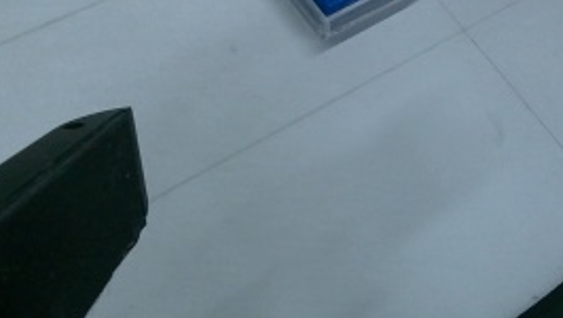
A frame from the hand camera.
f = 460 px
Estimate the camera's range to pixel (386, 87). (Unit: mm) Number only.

189

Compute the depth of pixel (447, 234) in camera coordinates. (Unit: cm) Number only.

16.5

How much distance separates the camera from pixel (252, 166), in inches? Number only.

7.0

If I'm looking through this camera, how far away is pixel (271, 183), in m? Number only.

0.176

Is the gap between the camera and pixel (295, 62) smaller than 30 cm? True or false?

True

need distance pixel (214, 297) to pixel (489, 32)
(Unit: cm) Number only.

16.0

